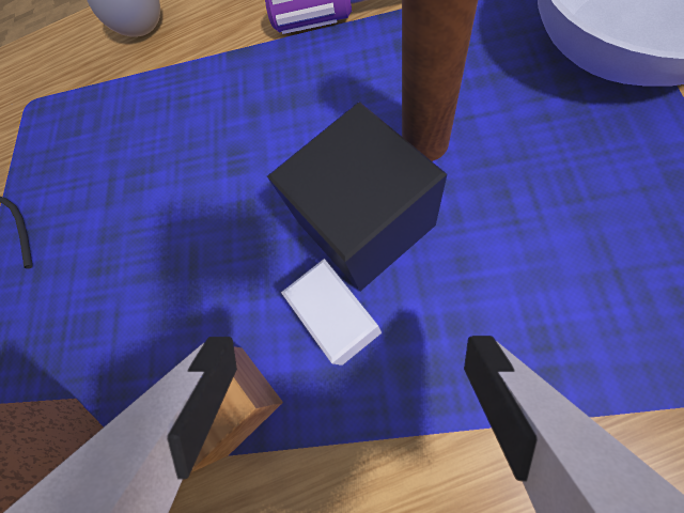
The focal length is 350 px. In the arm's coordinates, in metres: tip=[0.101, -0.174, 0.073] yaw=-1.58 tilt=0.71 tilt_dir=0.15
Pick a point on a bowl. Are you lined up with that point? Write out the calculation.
Bowl: pixel (624, 26)
Where the gripper would land, going straight down: (363, 359)
Error right in the image: about 0.140 m
Error up in the image: about 0.162 m
Image right, in the arm's axes = (cos(yaw), sin(yaw)) = (cos(-1.58), sin(-1.58)) = (-0.009, -1.000)
Image up, in the arm's axes = (-sin(yaw), cos(yaw)) = (1.000, -0.009)
Move = error right * image right + error up * image up = 0.140 * (-0.009, -1.000) + 0.162 * (1.000, -0.009) = (0.161, -0.141) m
Goal = tip + move = (0.101, -0.174) + (0.161, -0.141) = (0.262, -0.315) m
Length of the move = sqrt(0.161^2 + (-0.141)^2) = 0.214 m
Lined up (within 0.02 m)? 0.214 >= 0.02, so no
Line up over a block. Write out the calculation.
Block: pixel (331, 313)
Where the gripper would land, going straight down: (363, 359)
Error right in the image: about -0.009 m
Error up in the image: about 0.016 m
Image right, in the arm's axes = (cos(yaw), sin(yaw)) = (cos(-1.58), sin(-1.58)) = (-0.009, -1.000)
Image up, in the arm's axes = (-sin(yaw), cos(yaw)) = (1.000, -0.009)
Move = error right * image right + error up * image up = -0.009 * (-0.009, -1.000) + 0.016 * (1.000, -0.009) = (0.016, 0.009) m
Goal = tip + move = (0.101, -0.174) + (0.016, 0.009) = (0.117, -0.165) m
Length of the move = sqrt(0.016^2 + 0.009^2) = 0.018 m
Lined up to begin with (within 0.02 m)? 0.018 < 0.02, so yes
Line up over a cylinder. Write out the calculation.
Cylinder: pixel (433, 70)
Where the gripper would land, going straight down: (363, 359)
Error right in the image: about 0.033 m
Error up in the image: about 0.095 m
Image right, in the arm's axes = (cos(yaw), sin(yaw)) = (cos(-1.58), sin(-1.58)) = (-0.009, -1.000)
Image up, in the arm's axes = (-sin(yaw), cos(yaw)) = (1.000, -0.009)
Move = error right * image right + error up * image up = 0.033 * (-0.009, -1.000) + 0.095 * (1.000, -0.009) = (0.095, -0.034) m
Goal = tip + move = (0.101, -0.174) + (0.095, -0.034) = (0.196, -0.208) m
Length of the move = sqrt(0.095^2 + (-0.034)^2) = 0.101 m
Lined up to begin with (within 0.02 m)? 0.101 >= 0.02, so no
